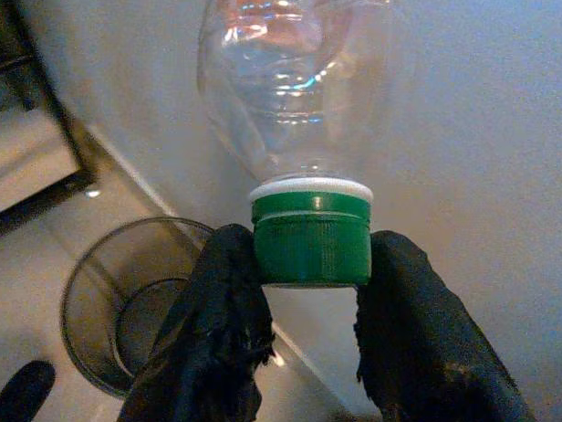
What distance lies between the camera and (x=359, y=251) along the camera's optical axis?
0.078 metres

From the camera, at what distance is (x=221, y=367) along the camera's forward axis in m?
0.062

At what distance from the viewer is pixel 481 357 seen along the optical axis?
0.197 feet

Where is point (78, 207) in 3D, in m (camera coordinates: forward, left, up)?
(0.866, 0.475, 0.007)

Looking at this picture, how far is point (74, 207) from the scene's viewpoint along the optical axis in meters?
0.866

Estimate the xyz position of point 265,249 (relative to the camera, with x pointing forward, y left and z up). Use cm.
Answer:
(8.1, 0.4, -0.9)

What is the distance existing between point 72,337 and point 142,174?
0.351 meters

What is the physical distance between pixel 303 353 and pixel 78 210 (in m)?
0.605

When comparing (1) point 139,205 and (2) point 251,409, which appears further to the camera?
(1) point 139,205

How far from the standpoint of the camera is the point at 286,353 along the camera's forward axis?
759 mm

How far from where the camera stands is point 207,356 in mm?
61

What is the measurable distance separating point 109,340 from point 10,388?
0.609ft

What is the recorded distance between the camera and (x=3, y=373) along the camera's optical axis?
678 mm

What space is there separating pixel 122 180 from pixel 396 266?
92.7 centimetres

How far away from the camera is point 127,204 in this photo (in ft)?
2.893

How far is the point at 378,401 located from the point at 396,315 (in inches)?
0.75

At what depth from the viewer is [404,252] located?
3.18 inches

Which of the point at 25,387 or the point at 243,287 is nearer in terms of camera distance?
the point at 243,287

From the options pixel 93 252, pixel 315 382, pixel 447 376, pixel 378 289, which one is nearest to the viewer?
pixel 447 376

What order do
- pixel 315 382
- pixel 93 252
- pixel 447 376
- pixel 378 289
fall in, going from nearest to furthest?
pixel 447 376, pixel 378 289, pixel 93 252, pixel 315 382

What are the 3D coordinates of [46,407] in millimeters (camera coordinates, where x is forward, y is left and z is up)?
(666, 422, -353)

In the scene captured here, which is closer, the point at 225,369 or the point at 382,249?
the point at 225,369
